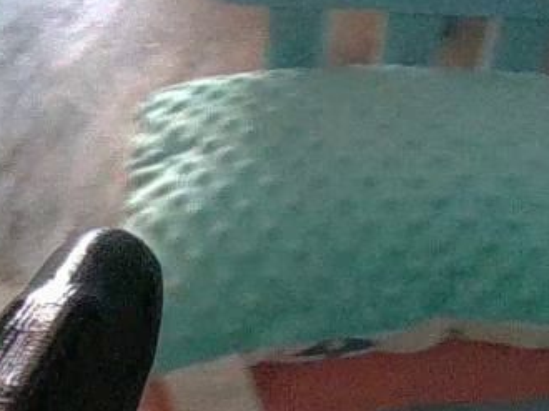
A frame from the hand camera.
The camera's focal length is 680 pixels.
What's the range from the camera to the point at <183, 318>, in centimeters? Approximately 39.5 centimeters.
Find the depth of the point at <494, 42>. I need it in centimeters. 56.7 centimeters from the camera.
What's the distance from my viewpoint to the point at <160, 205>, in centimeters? Depth: 43.6 centimeters.
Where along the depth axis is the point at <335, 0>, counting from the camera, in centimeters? Roughly 52.3 centimeters from the viewpoint.
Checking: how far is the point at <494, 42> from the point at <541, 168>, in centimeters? My estimate is 19.2 centimeters.
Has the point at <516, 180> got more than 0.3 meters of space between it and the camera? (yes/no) Yes.
